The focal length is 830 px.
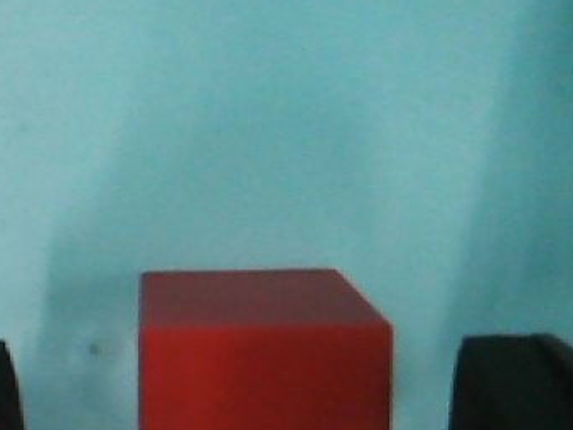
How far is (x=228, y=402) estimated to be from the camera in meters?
0.116

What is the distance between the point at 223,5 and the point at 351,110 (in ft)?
0.095

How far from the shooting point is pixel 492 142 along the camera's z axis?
153 mm

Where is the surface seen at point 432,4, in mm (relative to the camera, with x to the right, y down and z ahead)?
(26, -37, 147)

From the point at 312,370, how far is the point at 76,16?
7.0cm

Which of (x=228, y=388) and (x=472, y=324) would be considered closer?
(x=228, y=388)

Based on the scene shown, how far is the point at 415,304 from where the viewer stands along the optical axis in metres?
0.155

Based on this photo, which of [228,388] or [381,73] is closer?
[228,388]

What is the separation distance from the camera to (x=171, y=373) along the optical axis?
0.114 metres

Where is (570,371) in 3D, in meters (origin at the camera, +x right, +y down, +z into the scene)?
(0.034, 0.019, 0.105)

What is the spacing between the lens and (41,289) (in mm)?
143

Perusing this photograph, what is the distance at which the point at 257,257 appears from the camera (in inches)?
5.85

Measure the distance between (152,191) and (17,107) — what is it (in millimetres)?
27

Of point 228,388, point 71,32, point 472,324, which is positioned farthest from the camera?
point 472,324

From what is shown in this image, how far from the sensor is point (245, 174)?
0.478 ft

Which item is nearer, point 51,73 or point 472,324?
point 51,73

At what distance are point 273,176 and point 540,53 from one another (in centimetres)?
5.3

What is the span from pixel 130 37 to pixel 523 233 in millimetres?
79

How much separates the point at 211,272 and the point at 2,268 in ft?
0.118

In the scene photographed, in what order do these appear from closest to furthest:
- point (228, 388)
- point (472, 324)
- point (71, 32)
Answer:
point (228, 388) < point (71, 32) < point (472, 324)

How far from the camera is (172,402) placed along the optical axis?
0.115 m

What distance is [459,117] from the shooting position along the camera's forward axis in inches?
5.96

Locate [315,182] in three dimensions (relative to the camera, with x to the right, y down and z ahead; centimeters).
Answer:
(0.5, -0.6, 14.8)
